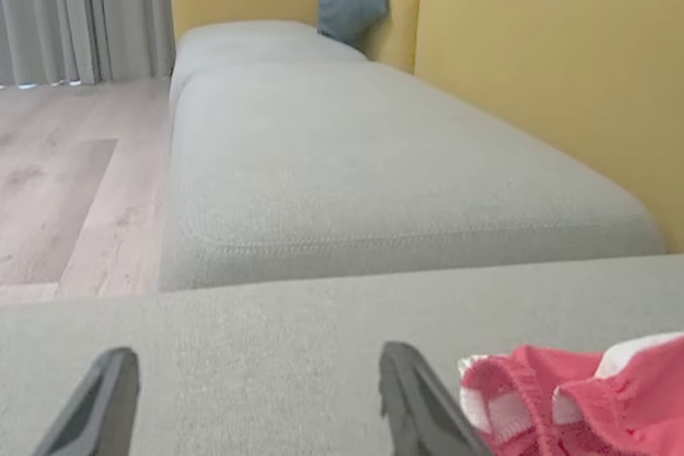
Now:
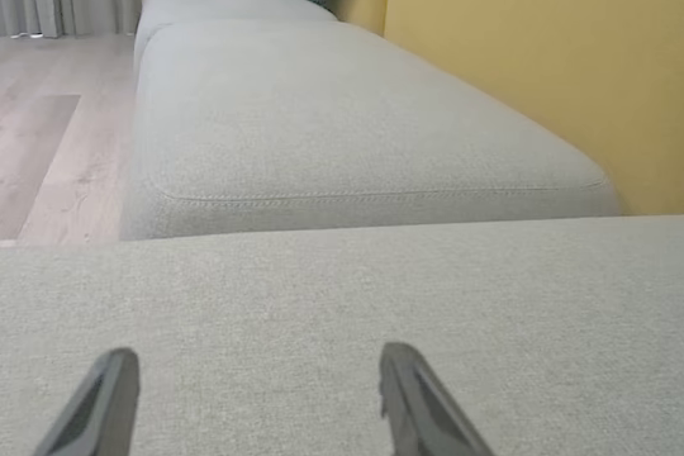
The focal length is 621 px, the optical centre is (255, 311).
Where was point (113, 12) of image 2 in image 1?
[148, 57]
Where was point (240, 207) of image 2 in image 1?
[278, 253]
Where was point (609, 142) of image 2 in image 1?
[649, 176]
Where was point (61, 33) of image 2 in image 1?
[98, 79]
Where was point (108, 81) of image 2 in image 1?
[144, 125]
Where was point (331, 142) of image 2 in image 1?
[366, 186]
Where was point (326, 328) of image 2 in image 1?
[369, 382]
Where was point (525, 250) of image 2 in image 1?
[567, 295]
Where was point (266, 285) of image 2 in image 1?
[308, 337]
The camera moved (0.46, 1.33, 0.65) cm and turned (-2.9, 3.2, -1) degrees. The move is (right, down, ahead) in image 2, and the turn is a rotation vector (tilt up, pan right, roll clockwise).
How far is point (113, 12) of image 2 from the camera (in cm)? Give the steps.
Match in image 1: (148, 57)
Lens distortion: small
Corrected for the turn = (148, 57) rotated by (2.9, -3.2, 1) degrees = (114, 14)
Shift in y = 14 − 12 = 2 px, too small to triangulate
Estimated depth ≈ 341.5 cm
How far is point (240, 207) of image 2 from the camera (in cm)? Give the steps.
Match in image 1: (278, 253)
Lens distortion: small
Corrected for the turn = (278, 253) rotated by (2.9, -3.2, 1) degrees = (245, 221)
Shift in y = 221 − 207 = 14 px
Pixels from centre = 221 − 311 = -90 px
Depth = (focal length × move down − pixels from centre × move ahead) ÷ shift = (621 × 1.33 − (-90) × 0.65) ÷ 14 = (825.93 − (-58.5)) ÷ 14 = 884.43 ÷ 14 = 63.2 cm
